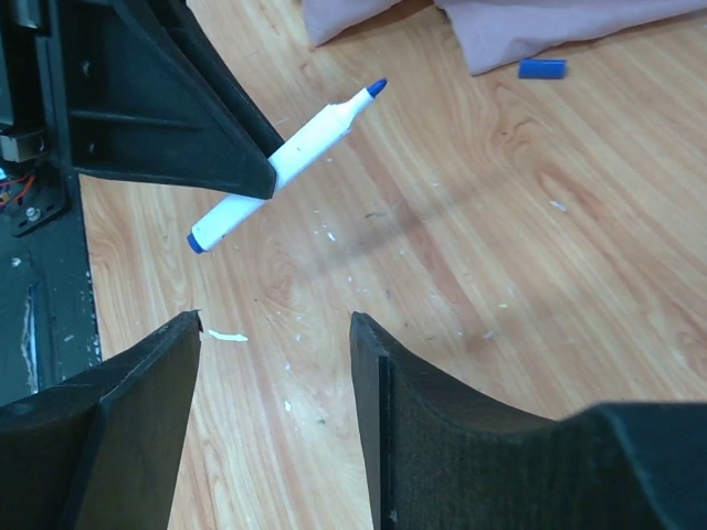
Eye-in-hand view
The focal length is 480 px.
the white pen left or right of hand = Right.
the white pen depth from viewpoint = 6.8 inches.
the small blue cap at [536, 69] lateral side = Right.
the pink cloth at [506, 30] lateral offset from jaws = Right 6.4 inches.
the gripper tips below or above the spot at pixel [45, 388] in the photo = Above.
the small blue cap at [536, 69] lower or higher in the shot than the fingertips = Higher.
